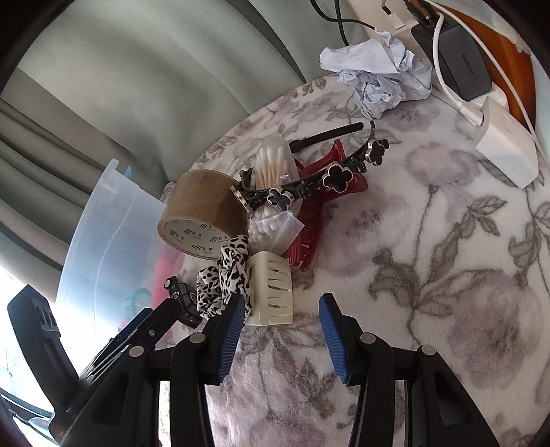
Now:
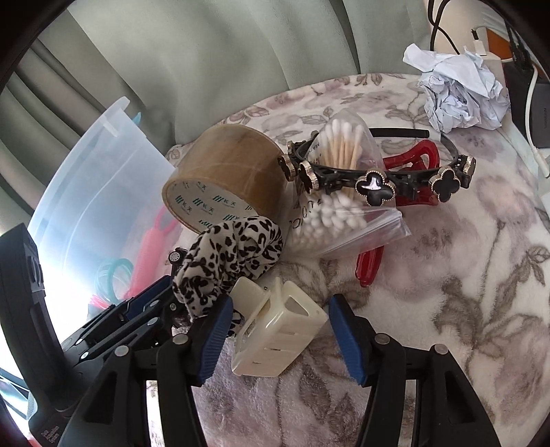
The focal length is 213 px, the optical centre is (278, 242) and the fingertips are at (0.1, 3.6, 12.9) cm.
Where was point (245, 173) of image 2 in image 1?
[210, 205]
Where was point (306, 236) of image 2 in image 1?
[255, 242]
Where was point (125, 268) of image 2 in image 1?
[144, 296]
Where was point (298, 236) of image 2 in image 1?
[251, 243]
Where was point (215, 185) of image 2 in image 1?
[192, 219]
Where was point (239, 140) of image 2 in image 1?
[201, 182]
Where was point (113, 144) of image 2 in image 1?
[113, 197]
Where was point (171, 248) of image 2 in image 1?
[174, 274]
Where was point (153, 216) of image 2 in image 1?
[160, 250]
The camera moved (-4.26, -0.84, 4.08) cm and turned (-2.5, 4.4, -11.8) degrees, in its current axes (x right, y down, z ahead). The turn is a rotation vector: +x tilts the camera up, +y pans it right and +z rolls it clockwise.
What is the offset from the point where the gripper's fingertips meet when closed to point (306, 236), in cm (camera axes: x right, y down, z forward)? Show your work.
In image 1: (255, 242)
Lens distortion: small
Without the rotation = (255, 242) rotated by (2.5, -4.4, 11.8) degrees = (240, 226)
Parallax in x = 240 - 306 = -66 px
Pixels from centre = 240 - 278 = -38 px
Depth = (focal length · move right - pixels from centre · move ahead) / parallax = (213 · (-4.26) - (-38) · 4.08) / (-66) = (-907.38 - (-155.04)) / (-66) = -752.34 / (-66) = 11.4 cm
Right of the camera = (x - centre x) · depth / focal length = (306 - 278) · 11.4 / 213 = 1.5 cm
Down from the camera = (y - centre y) · depth / focal length = (236 - 242) · 11.4 / 213 = -0.3 cm
From the fingertips = (right, down, depth) - fingertips = (1.5, -0.3, 11.4) - (0.1, 3.6, 12.9) = (1.4, -3.9, -1.5) cm
Is that point where the fingertips would close? no
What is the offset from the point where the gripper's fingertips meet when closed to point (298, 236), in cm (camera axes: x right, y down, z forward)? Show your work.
In image 1: (251, 243)
Lens distortion: small
Without the rotation = (251, 243) rotated by (2.5, -4.4, 11.8) degrees = (236, 226)
Parallax in x = 236 - 298 = -62 px
Pixels from centre = 236 - 278 = -42 px
Depth = (focal length · move right - pixels from centre · move ahead) / parallax = (213 · (-4.26) - (-42) · 4.08) / (-62) = (-907.38 - (-171.36)) / (-62) = -736.02 / (-62) = 11.9 cm
Right of the camera = (x - centre x) · depth / focal length = (298 - 278) · 11.9 / 213 = 1.1 cm
Down from the camera = (y - centre y) · depth / focal length = (236 - 242) · 11.9 / 213 = -0.3 cm
From the fingertips = (right, down, depth) - fingertips = (1.1, -0.3, 11.9) - (0.1, 3.6, 12.9) = (1.0, -3.9, -1.0) cm
Is that point where the fingertips would close? no
